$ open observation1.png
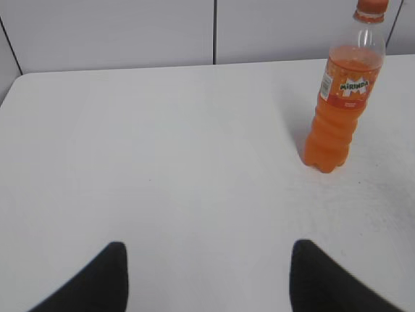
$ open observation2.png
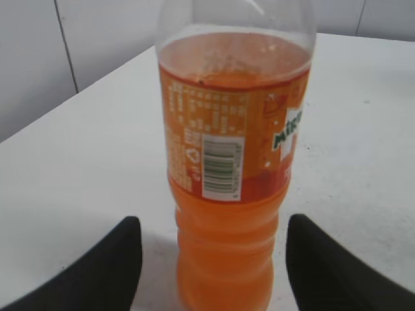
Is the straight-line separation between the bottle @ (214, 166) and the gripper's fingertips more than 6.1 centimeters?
No.
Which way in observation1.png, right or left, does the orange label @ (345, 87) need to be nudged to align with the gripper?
Left.
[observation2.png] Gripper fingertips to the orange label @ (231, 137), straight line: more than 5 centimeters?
No.
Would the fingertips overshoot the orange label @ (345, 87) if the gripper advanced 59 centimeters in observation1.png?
Yes.
